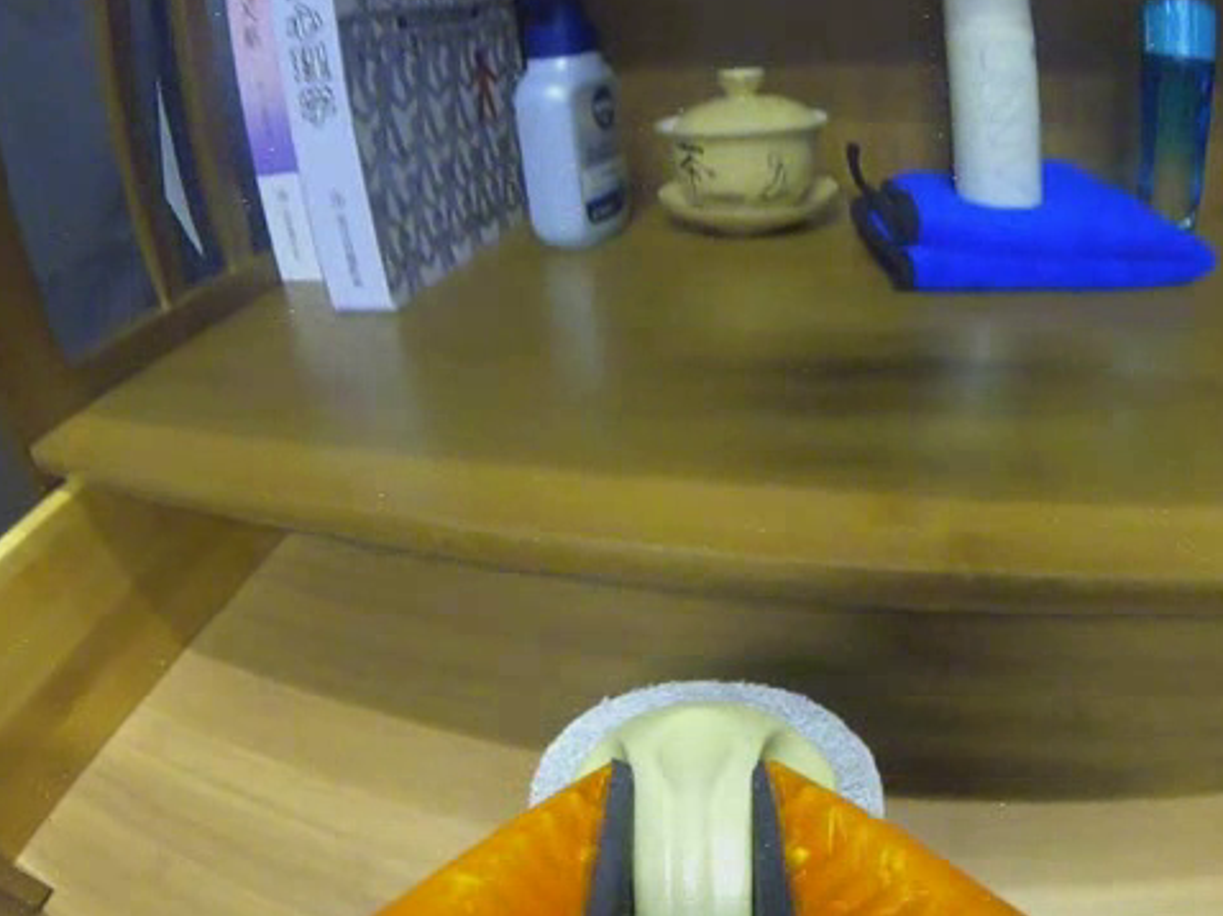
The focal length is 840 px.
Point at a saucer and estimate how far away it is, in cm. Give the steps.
Pixel: (735, 218)
Opposite edges: (666, 208), (827, 205)
Span in the image = sqrt((827 - 666)^2 + (208 - 205)^2) = 161 px
Actual span: about 7.5 cm
Depth = focal length * actual span / span in the image = 840 * 7.5 / 161 = 39.1 cm
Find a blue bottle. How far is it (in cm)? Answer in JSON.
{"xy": [1180, 26], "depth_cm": 28.8}
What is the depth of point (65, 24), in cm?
23.0
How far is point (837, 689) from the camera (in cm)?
27.2
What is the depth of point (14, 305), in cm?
23.3
